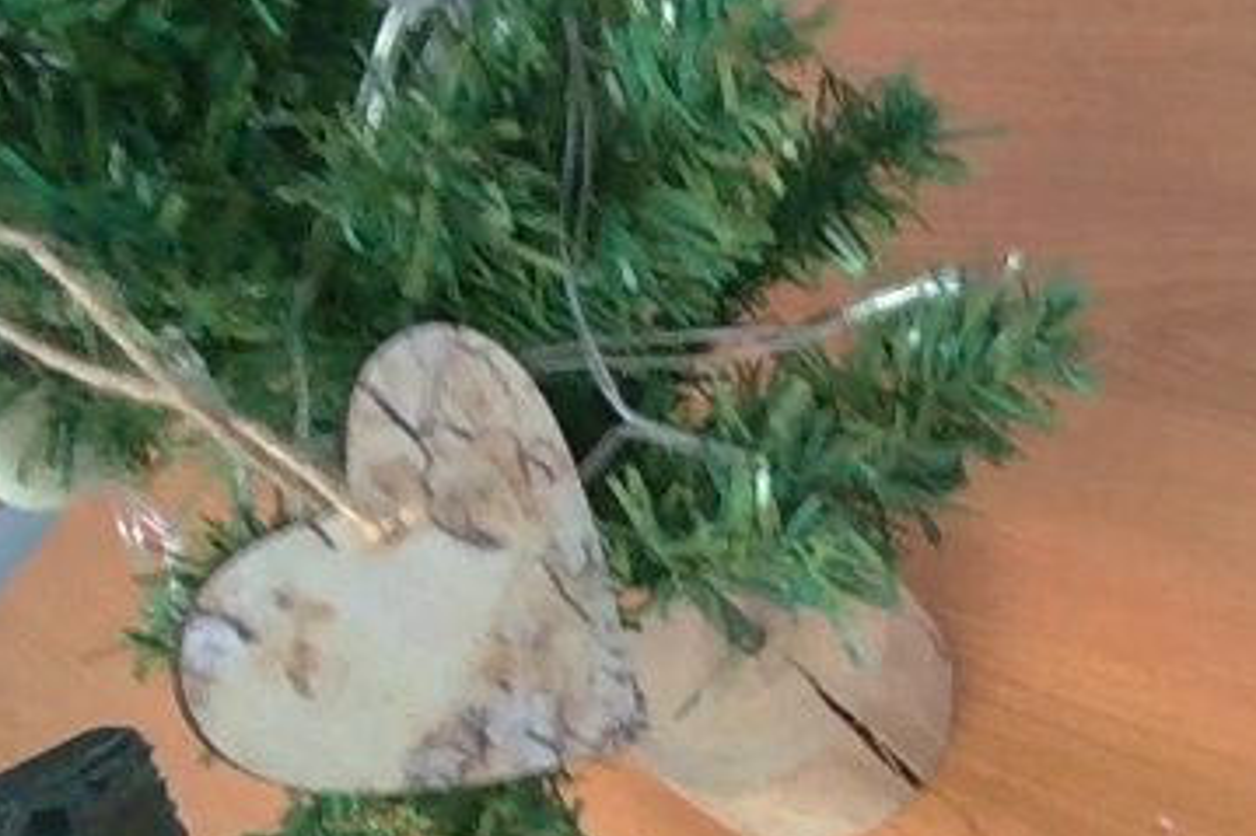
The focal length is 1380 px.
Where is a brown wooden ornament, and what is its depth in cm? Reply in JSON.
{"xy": [442, 652], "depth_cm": 21.2}
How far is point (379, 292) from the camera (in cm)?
23.8
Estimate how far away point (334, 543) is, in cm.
20.4
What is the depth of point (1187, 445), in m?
0.45
